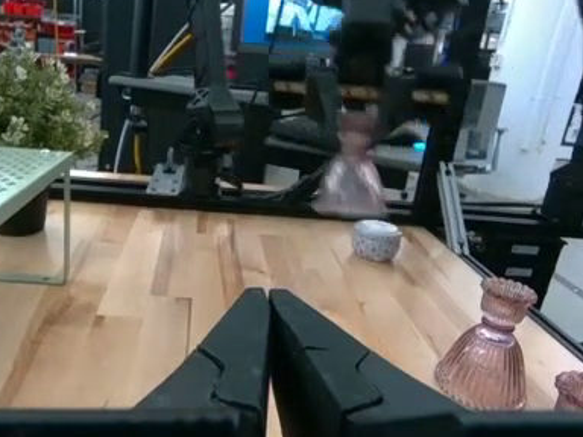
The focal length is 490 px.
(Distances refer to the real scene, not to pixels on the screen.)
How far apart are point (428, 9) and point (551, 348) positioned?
0.34 meters

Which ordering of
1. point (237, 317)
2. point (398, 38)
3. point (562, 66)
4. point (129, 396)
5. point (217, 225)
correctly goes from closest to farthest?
point (237, 317), point (129, 396), point (398, 38), point (217, 225), point (562, 66)

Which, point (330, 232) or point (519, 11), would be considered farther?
point (519, 11)

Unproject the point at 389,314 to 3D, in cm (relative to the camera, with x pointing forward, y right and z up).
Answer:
(52.4, 9.8, -10.0)

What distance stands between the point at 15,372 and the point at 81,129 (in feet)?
1.06

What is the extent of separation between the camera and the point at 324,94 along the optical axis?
507 millimetres

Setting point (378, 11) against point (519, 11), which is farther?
point (519, 11)

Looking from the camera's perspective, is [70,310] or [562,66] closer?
[70,310]

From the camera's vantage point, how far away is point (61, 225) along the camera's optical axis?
593mm

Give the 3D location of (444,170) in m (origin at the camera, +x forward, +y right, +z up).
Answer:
(0.765, 0.222, 0.071)

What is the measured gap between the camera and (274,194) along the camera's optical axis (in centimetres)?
76.4

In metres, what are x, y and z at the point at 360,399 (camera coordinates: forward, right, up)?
(0.062, 0.008, -0.022)

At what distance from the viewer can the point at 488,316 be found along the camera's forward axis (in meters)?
0.40

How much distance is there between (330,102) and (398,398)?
467mm

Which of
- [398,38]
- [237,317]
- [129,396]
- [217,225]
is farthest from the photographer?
[217,225]

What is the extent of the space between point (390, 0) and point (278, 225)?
1.104ft

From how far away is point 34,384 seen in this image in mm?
338

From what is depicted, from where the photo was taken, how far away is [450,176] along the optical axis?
76.4 centimetres

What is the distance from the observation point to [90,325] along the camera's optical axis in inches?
16.40

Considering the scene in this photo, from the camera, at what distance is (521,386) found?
39.8 cm

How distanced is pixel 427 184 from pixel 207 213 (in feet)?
1.11

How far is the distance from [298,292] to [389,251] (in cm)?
16.0

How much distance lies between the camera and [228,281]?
0.53 metres
